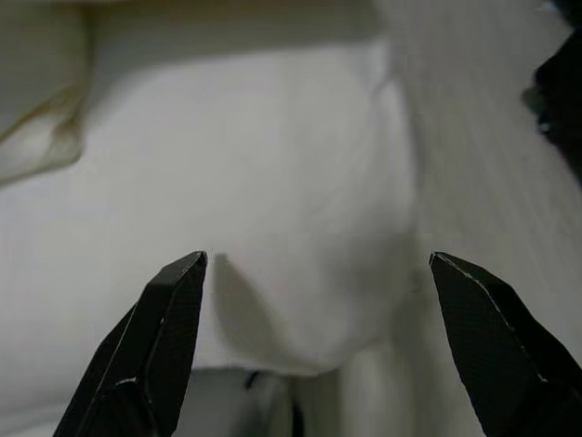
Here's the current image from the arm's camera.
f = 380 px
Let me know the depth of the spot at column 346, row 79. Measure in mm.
149

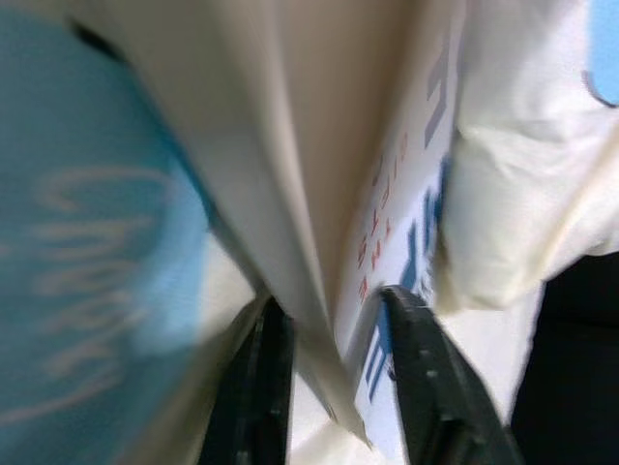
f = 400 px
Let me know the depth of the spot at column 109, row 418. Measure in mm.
72

